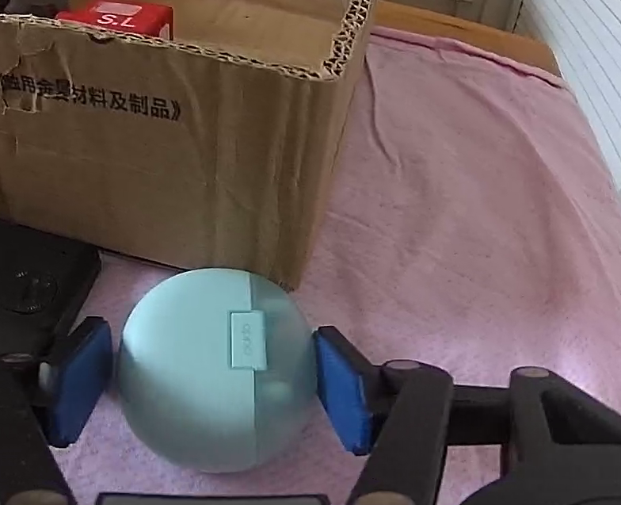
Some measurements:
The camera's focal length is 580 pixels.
Q1. is the spot at 93,154 nearer to camera compared to the little blue round case @ 213,369
A1. No

Q2. How much farther from the viewer is the spot at 59,44 than the spot at 12,388?
A2. I'd say 0.046 metres.

Q3. What's the as-the-crow-flies distance from the spot at 446,476 to the little blue round case @ 213,369?
A3. approx 0.068 metres

Q4. How far from the spot at 59,44 is the spot at 12,388?
A4. They're about 0.087 metres apart.

Q5. How far is the spot at 490,248 from me, looking through this camera?
A5. Approximately 0.211 metres.

Q6. How far does the spot at 446,476 lie from the point of view of this shot?
A6. It's about 0.140 metres away.

Q7. Which one is closer to the lens, the spot at 468,28 or the spot at 127,113, in this image?
A7. It looks like the spot at 127,113 is nearer.

Q8. how far is it the spot at 468,28 to the spot at 93,154
A8. I get 0.301 metres.

